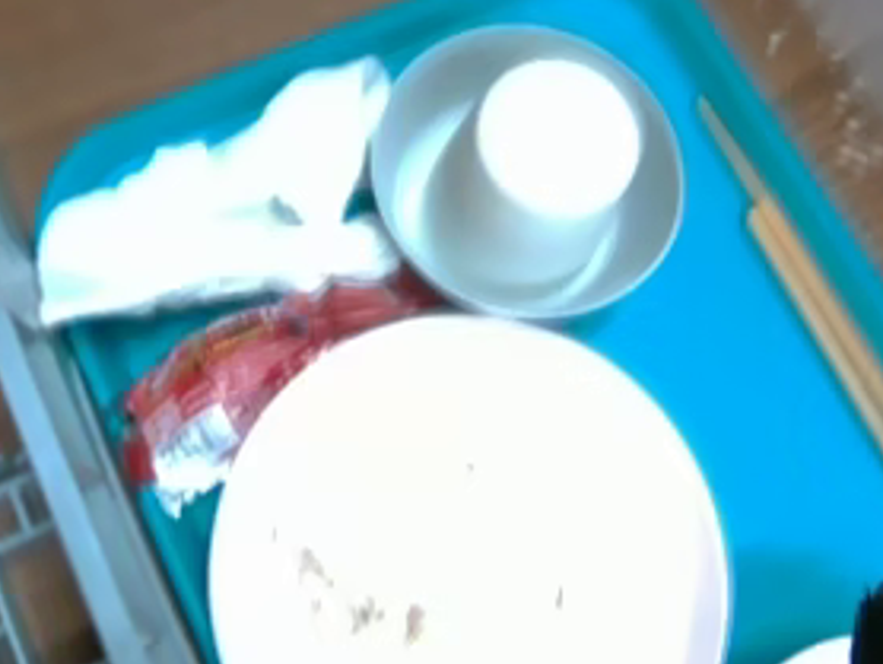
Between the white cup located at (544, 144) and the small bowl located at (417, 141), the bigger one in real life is the small bowl.
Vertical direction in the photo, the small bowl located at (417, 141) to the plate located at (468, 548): down.
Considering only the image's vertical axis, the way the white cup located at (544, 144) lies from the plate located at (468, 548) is up.
